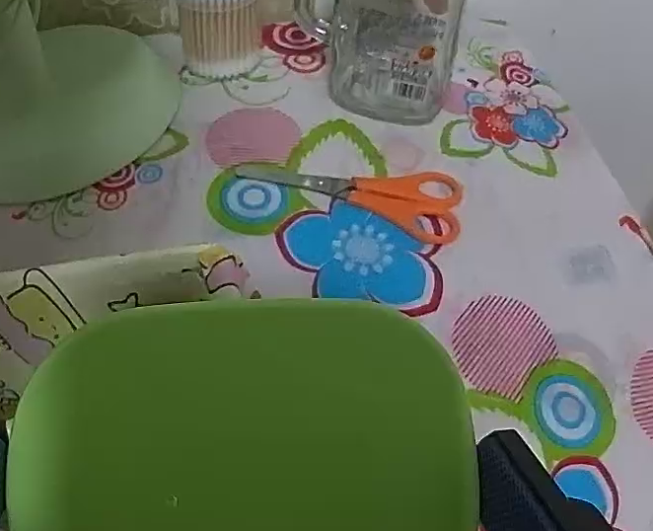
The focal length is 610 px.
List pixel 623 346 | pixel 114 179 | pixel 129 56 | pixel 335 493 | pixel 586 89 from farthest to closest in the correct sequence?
pixel 586 89
pixel 129 56
pixel 114 179
pixel 623 346
pixel 335 493

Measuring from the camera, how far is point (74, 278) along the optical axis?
0.17m

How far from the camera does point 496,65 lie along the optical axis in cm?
42.8

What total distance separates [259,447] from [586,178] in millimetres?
319

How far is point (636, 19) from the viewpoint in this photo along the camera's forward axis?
0.51 m

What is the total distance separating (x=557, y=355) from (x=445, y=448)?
190mm

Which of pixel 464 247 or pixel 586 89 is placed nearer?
pixel 464 247

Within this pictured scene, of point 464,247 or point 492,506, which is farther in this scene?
point 464,247

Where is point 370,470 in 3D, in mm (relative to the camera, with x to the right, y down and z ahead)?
(9, 37, 107)

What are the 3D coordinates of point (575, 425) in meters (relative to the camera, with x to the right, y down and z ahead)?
(0.115, 0.072, 0.254)

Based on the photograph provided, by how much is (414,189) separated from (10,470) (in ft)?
0.90

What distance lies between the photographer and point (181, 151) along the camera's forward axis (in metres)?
0.35

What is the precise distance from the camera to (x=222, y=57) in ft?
1.26

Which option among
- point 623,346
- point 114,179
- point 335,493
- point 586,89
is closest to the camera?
point 335,493

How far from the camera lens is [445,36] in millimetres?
321

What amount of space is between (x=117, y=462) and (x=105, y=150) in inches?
10.62

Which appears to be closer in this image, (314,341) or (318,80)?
(314,341)

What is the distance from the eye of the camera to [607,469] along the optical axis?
0.24 metres

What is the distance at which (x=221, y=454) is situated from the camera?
0.343ft

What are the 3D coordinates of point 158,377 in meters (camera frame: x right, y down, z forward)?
(-0.031, 0.021, 0.109)

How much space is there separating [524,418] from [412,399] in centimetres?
16.6

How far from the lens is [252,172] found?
1.115 ft

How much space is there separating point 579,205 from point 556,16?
255 mm
